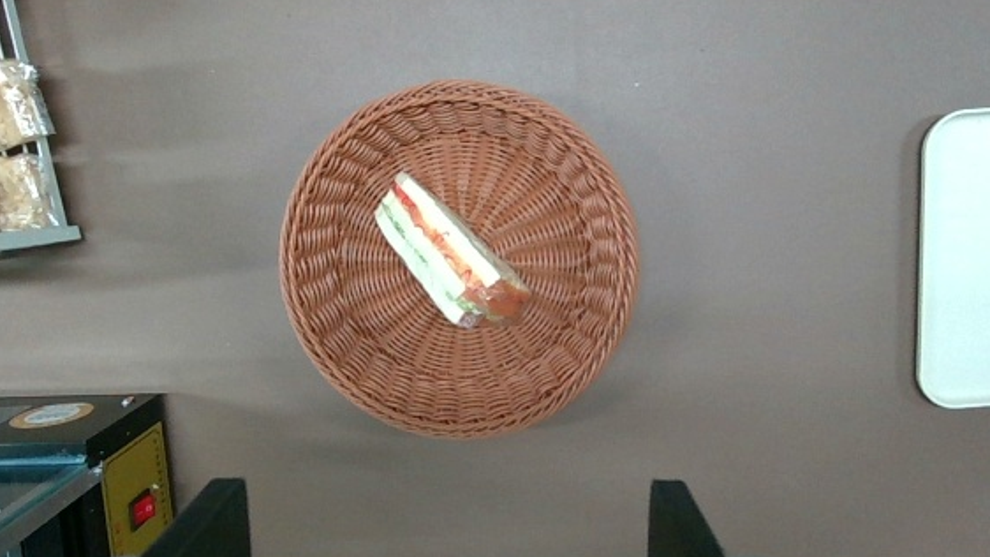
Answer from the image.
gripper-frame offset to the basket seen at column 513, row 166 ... Right 22 mm; up 71 mm; forward 439 mm.
